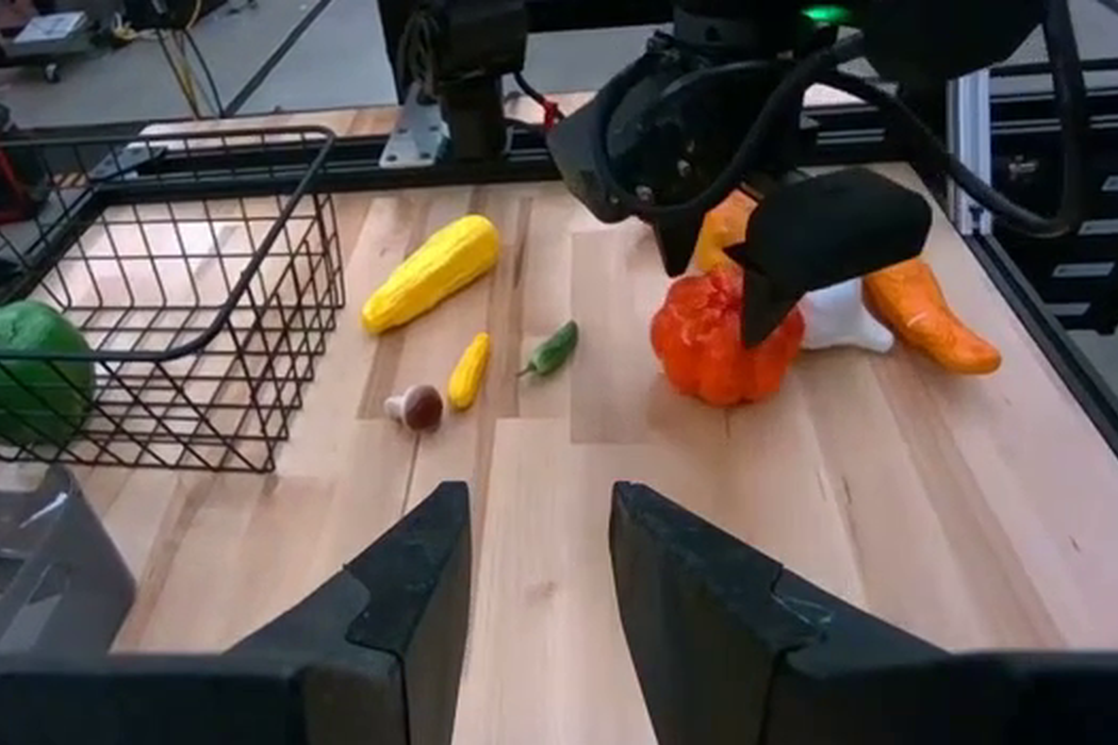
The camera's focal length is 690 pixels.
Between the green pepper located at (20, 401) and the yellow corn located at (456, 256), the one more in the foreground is the green pepper.
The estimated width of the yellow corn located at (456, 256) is thirty-seven millimetres.
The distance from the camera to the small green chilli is four hundred thirty-one millimetres.
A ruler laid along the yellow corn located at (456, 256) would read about one hundred sixteen millimetres.
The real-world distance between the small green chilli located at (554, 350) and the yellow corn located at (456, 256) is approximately one hundred nine millimetres.
